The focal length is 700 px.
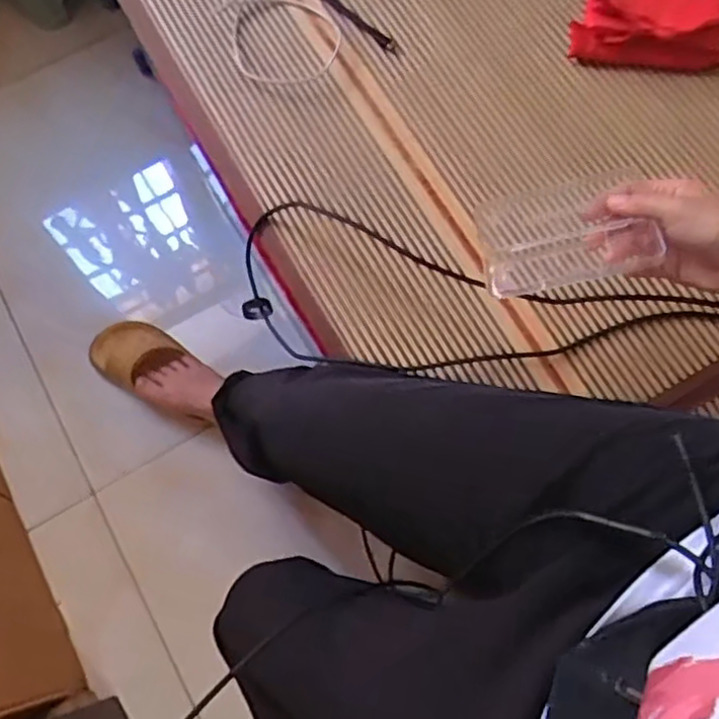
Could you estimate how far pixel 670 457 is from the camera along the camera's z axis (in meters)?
0.485

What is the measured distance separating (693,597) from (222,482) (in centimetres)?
75.0

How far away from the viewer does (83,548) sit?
1095 millimetres

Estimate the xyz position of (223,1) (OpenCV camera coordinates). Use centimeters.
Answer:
(-15.4, -40.4, 79.3)

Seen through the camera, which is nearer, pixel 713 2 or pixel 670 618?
pixel 670 618

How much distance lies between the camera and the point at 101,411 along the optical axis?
1.147 meters

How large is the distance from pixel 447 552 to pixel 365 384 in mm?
162

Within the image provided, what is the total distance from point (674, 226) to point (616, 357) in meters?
0.168

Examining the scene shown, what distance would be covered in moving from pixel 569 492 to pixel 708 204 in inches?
9.17

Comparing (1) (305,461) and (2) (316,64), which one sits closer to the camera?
(1) (305,461)

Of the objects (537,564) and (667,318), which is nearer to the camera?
(537,564)

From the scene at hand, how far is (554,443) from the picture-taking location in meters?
0.508

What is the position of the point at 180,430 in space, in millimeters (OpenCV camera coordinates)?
(-292, 117, 1144)

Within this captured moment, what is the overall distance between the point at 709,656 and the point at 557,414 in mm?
248

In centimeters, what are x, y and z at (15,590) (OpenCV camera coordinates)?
(-47.6, 32.1, 97.4)

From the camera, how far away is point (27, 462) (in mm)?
1108

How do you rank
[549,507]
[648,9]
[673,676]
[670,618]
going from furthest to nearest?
[648,9], [549,507], [670,618], [673,676]

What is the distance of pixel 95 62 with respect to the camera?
4.884ft

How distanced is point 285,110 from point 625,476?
1.717 feet

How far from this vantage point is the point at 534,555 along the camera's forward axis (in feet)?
1.657

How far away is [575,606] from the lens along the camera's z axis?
487 millimetres

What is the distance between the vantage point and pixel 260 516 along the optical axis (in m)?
1.057

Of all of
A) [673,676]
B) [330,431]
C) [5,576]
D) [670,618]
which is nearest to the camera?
[673,676]
